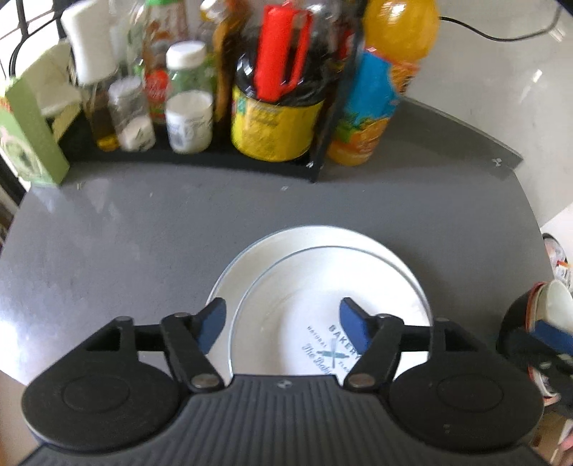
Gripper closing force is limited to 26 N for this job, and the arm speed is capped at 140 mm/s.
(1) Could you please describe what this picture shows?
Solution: Two white plates, one resting on the other, sit on a dark grey surface in front of a rack of bottles and jars, with black gripper fingers along the bottom edge.
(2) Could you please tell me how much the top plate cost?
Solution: I'm afraid the photo can't tell me the plate's price.
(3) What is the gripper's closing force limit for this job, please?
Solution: It is 26 N.
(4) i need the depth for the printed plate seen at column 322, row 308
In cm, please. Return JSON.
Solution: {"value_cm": 23.7}
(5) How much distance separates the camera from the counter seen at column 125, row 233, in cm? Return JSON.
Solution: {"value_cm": 25.7}
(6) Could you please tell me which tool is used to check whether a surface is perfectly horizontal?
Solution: A spirit level.
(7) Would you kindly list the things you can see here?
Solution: There are white plates, assorted bottles and jars on a dark rack, a grey surface, a cable, some stacked items at the right and black gripper parts.
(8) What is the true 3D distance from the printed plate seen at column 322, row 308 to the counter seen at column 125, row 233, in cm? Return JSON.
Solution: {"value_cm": 22.3}
